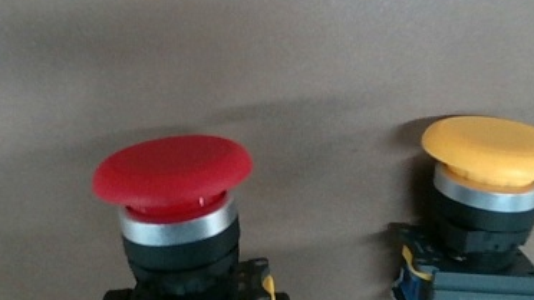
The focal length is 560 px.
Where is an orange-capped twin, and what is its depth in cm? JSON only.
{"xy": [494, 152], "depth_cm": 14.9}
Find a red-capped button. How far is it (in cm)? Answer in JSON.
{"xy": [172, 170], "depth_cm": 13.2}
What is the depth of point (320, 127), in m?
0.172
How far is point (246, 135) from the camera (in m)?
0.173
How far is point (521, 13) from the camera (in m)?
0.163
